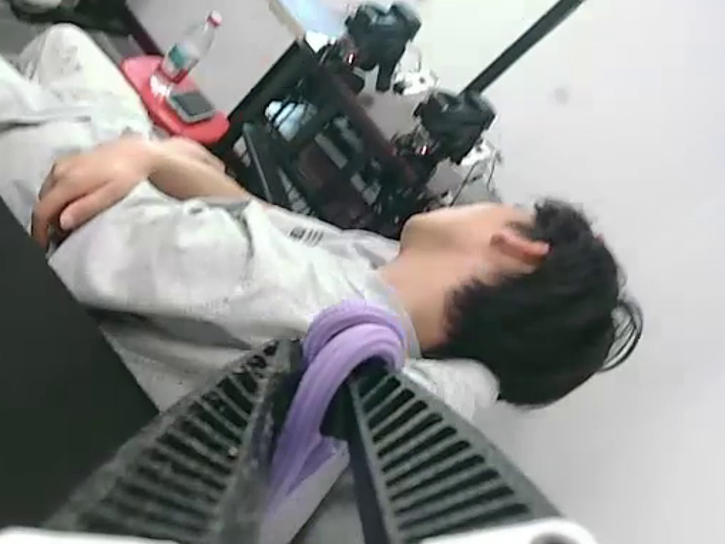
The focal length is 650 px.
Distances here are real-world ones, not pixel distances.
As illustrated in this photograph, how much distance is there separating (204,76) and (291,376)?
282.2cm

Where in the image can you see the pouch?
[343,332]

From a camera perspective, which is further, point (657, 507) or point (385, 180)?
point (385, 180)

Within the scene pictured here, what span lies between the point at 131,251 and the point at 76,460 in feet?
0.701

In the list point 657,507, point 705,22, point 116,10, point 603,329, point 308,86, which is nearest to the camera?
point 603,329

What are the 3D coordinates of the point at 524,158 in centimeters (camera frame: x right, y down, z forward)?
(58.4, -40.8, 231.7)

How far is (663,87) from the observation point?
83.43 inches

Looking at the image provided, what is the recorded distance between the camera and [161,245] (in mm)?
601

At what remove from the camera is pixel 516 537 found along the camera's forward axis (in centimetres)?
7.8

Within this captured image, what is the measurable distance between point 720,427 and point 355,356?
4.124ft

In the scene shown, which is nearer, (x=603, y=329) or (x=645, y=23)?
(x=603, y=329)

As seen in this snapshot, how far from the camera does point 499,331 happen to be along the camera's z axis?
72.0 cm

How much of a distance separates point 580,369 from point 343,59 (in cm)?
88.7

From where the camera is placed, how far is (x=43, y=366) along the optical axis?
18.75 inches

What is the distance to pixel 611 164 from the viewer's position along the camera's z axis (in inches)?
86.78

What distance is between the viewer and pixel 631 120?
2.167 metres

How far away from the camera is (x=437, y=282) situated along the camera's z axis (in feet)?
2.435

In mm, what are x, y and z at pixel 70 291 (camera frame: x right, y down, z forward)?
(-245, 16, 543)
